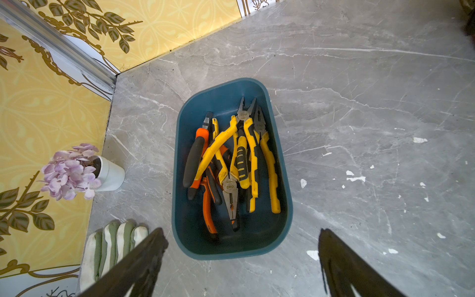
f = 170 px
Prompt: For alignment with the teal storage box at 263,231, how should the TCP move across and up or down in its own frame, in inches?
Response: Right: 1.4 in; down: 5.2 in

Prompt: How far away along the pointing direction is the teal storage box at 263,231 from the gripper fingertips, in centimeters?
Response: 10.3 cm

